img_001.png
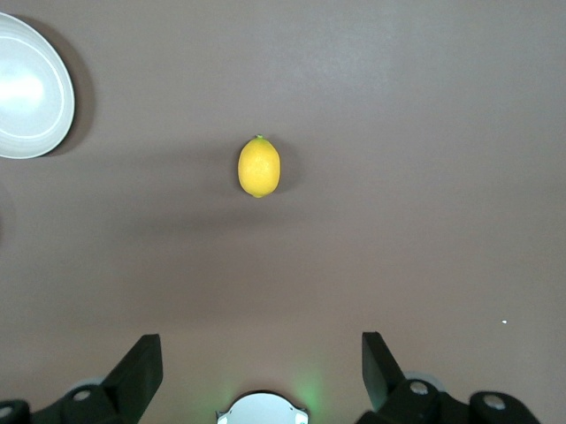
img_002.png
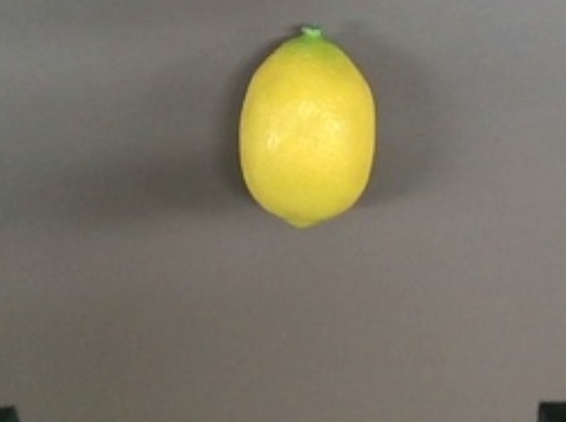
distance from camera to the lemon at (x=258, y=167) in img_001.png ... 48.0cm
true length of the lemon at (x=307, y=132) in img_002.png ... 9.1cm
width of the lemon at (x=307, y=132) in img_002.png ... 6.2cm
